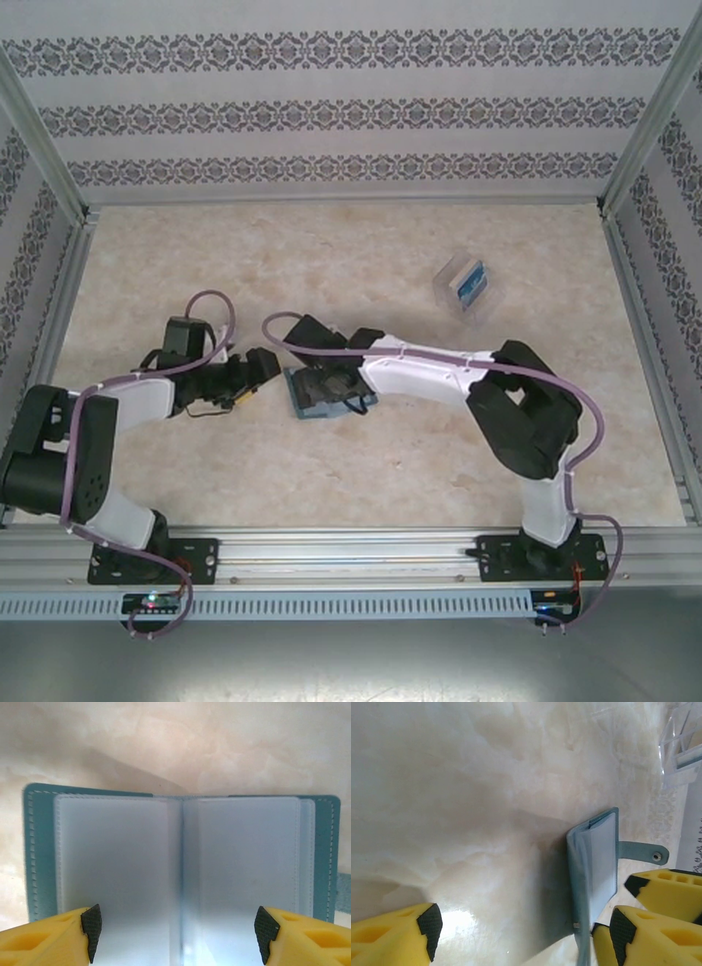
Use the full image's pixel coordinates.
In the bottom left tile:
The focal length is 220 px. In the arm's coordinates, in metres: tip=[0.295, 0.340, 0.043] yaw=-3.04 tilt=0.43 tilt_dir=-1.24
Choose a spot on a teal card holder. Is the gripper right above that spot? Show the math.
Teal card holder: pixel (38, 867)
Where the gripper would land: (180, 902)
Error right in the image ≈ -0.063 m
Error up in the image ≈ 0.022 m
Image right, in the arm's axes = (cos(yaw), sin(yaw)) = (cos(-3.04), sin(-3.04)) = (-0.995, -0.101)
Image up, in the arm's axes = (-sin(yaw), cos(yaw)) = (0.101, -0.995)
Move = error right × image right + error up × image up = -0.063 × (-0.995, -0.101) + 0.022 × (0.101, -0.995) = (0.065, -0.016) m
New position = tip + move = (0.295, 0.340) + (0.065, -0.016) = (0.360, 0.324) m
Length of the move = √(0.065² + (-0.016)²) = 0.067 m
Lined up (within 0.02 m)? 0.067 ≥ 0.02, so no
